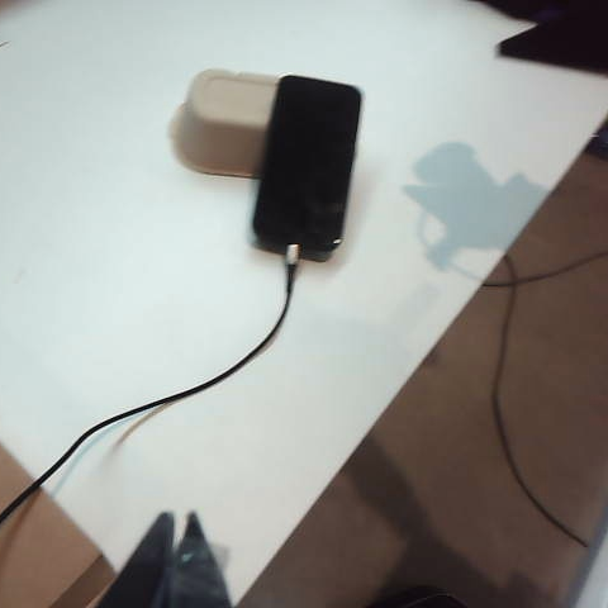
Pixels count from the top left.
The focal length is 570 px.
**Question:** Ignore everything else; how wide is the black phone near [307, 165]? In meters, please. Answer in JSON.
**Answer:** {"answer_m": 0.079}

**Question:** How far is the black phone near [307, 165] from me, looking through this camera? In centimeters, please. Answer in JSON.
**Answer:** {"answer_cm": 51.4}

